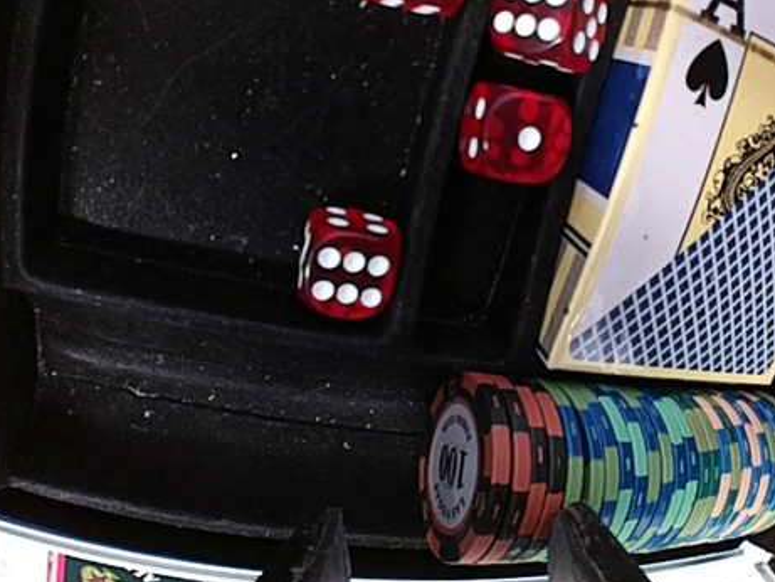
Need the vertical delta between the gripper's pointing axis and the black foam-lined case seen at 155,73 in gripper coordinates.

up 75 millimetres

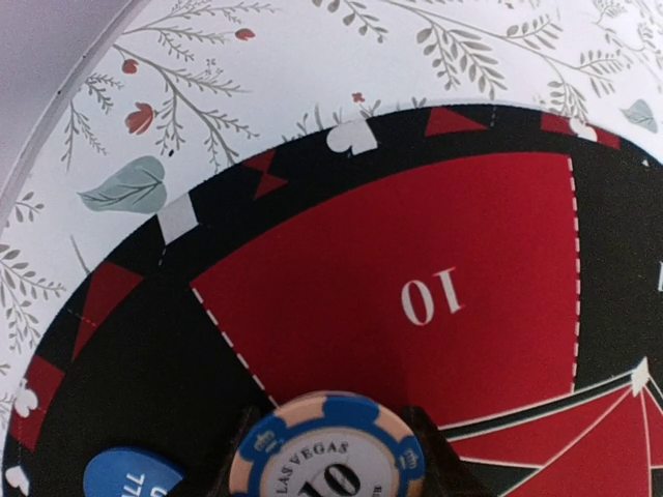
Need the vertical delta between the gripper's pointing axis and the red-edged triangular marker seen at 442,121 in gripper coordinates.

up 77 millimetres

